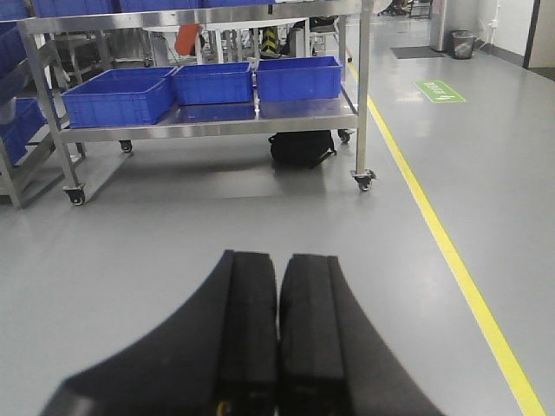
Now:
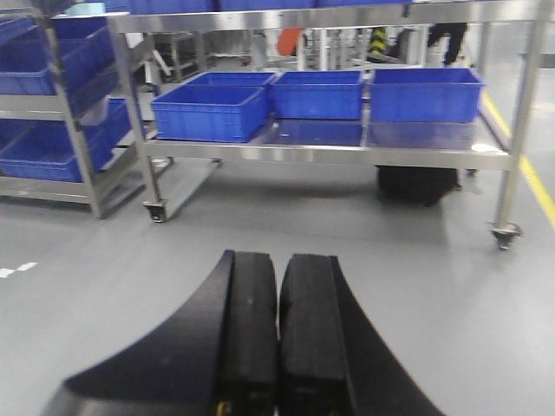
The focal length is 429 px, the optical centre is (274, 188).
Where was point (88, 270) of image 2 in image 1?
[12, 255]
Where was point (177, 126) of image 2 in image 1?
[91, 114]
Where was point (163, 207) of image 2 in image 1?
[82, 190]
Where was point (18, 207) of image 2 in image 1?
out of view
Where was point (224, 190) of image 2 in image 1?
[139, 176]
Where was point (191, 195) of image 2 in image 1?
[107, 183]
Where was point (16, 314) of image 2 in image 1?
out of view
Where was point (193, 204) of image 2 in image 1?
[111, 190]
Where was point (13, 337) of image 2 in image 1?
out of view
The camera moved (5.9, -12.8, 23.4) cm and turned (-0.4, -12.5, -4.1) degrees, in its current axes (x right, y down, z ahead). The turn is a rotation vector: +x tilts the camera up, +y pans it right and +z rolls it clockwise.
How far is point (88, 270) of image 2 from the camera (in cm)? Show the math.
In image 1: (12, 255)
Lens distortion: small
Corrected for the turn = (12, 255) rotated by (0.4, 12.5, 4.1) degrees = (124, 232)
Disparity in y = 232 - 270 = -38 px
Pixels from centre = 232 - 188 = 44 px
Depth = (focal length * move down - pixels from centre * move ahead) / disparity = (429 * (-12.8) - 44 * 23.4) / (-38) = (-5491.2 - 1029.6) / (-38) = -6520.8 / (-38) = 171.6 cm
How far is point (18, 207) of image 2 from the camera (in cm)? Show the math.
In image 1: out of view, so can't triangulate
Estimated depth ~ 226.8 cm
